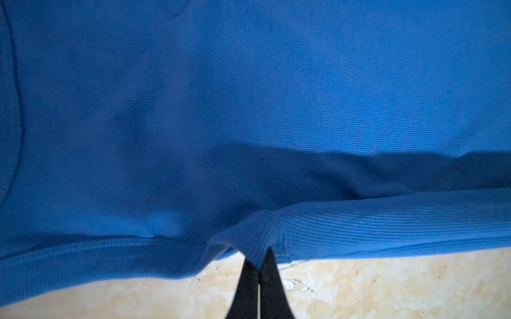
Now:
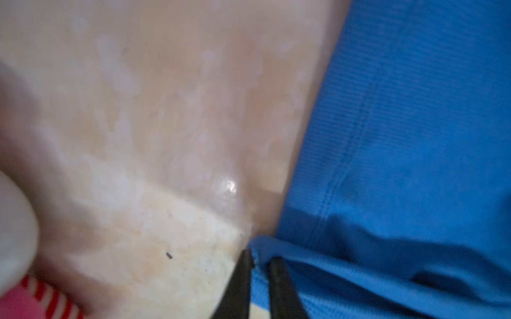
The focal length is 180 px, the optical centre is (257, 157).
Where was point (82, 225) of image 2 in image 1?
out of view
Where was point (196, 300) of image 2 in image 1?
out of view
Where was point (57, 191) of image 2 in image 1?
out of view
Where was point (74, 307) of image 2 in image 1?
out of view
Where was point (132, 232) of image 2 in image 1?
out of view
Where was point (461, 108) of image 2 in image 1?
out of view
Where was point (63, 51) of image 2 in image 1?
out of view
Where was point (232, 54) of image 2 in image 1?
out of view
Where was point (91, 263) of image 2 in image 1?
out of view
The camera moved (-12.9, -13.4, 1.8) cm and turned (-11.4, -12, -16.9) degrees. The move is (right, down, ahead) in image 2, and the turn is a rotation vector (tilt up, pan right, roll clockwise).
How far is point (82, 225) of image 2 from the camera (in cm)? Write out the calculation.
Match in image 1: out of view, so can't triangulate
Depth by eye ≈ 12.0 cm
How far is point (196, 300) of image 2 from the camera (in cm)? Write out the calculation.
Match in image 1: out of view, so can't triangulate
Depth by eye ≈ 13.6 cm
